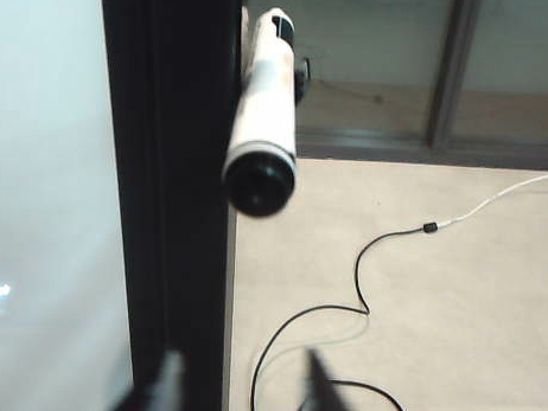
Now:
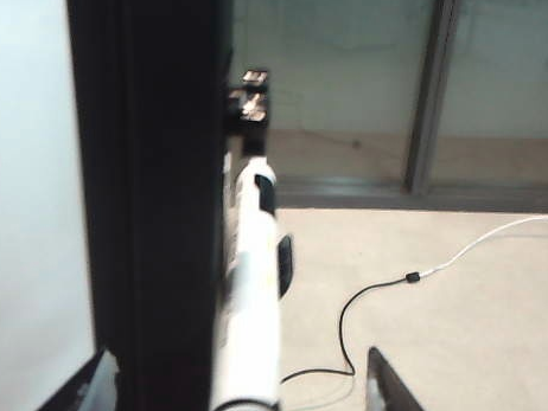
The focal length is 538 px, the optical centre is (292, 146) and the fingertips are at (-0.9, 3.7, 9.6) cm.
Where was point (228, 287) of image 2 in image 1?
[246, 84]
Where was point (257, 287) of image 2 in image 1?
[274, 81]
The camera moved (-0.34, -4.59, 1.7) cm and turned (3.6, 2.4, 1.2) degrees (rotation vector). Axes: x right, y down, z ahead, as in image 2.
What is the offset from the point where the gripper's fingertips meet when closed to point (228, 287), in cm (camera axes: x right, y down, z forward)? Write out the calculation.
Match in image 1: (246, 84)
Lens distortion: small
Corrected for the turn = (246, 84) rotated by (-3.6, -2.4, -1.2) degrees = (223, 119)
Disparity in y = 119 - 287 = -168 px
Pixels from centre = 119 - 146 = -27 px
Depth = (focal length * move down - pixels from centre * move ahead) / disparity = (538 * (-4.59) - (-27) * 1.7) / (-168) = (-2469.42 - (-45.9)) / (-168) = -2423.52 / (-168) = 14.4 cm
Right of the camera = (x - centre x) * depth / focal length = (228 - 292) * 14.4 / 538 = -1.7 cm
Down from the camera = (y - centre y) * depth / focal length = (287 - 146) * 14.4 / 538 = 3.8 cm
From the fingertips = (right, down, depth) - fingertips = (-1.7, 3.8, 14.4) - (-0.9, 3.7, 9.6) = (-0.8, 0.1, 4.8) cm
Is that point where the fingertips would close? no
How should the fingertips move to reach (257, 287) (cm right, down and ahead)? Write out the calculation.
Match in image 1: (274, 81)
Lens distortion: small
Corrected for the turn = (274, 81) rotated by (-3.6, -2.4, -1.2) degrees = (251, 116)
Disparity in y = 116 - 287 = -171 px
Pixels from centre = 116 - 146 = -30 px
Depth = (focal length * move down - pixels from centre * move ahead) / disparity = (538 * (-4.59) - (-30) * 1.7) / (-171) = (-2469.42 - (-51)) / (-171) = -2418.42 / (-171) = 14.1 cm
Right of the camera = (x - centre x) * depth / focal length = (257 - 292) * 14.1 / 538 = -0.9 cm
Down from the camera = (y - centre y) * depth / focal length = (287 - 146) * 14.1 / 538 = 3.7 cm
From the fingertips = (right, down, depth) - fingertips = (-0.9, 3.7, 14.1) - (-0.9, 3.7, 9.6) = (0.0, 0.0, 4.5) cm
Is that point where the fingertips would close? no
